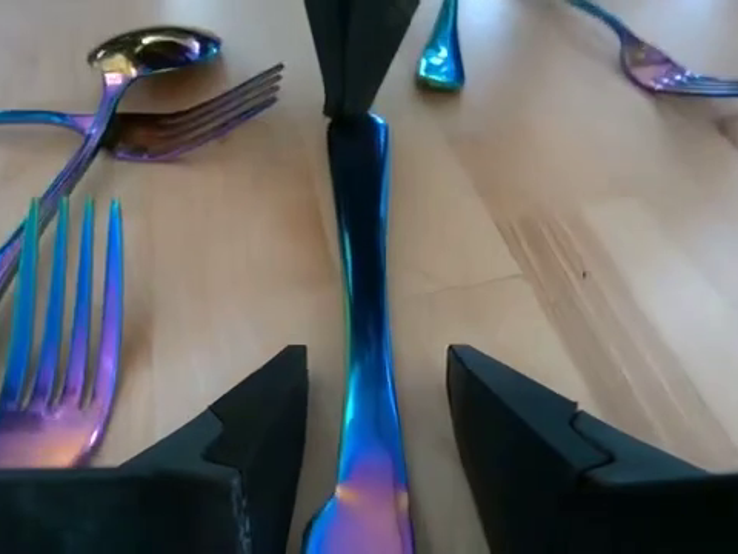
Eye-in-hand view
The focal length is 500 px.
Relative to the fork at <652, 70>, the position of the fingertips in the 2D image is lower.
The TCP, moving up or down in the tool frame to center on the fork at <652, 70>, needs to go 7 cm up.
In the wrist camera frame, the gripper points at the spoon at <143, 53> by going up.
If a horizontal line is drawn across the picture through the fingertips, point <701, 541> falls below it.
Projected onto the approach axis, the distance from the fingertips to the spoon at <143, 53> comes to 10 cm.
